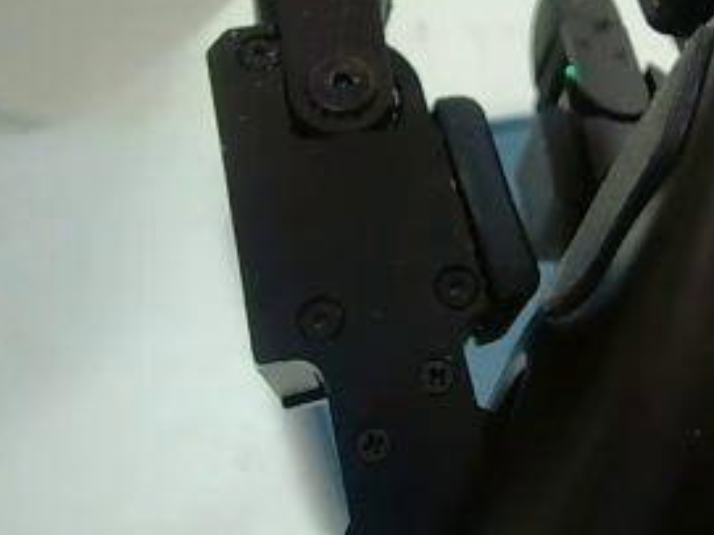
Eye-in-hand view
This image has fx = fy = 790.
Depth order question: does pixel <80, 357> come after pixel <438, 465> going away from the camera? (yes/no)

yes

Which is the more distant of pixel <114, 222> and pixel <409, 383>?

pixel <114, 222>

Depth-wise, pixel <343, 135> or pixel <98, 462>: which comes first?

pixel <343, 135>

Straight-line distance, pixel <98, 462> to pixel <343, 135>?

200mm

How far away from the viewer does pixel <148, 85> sit?

296mm

how far away is pixel <148, 85> from pixel <114, 222>

54mm

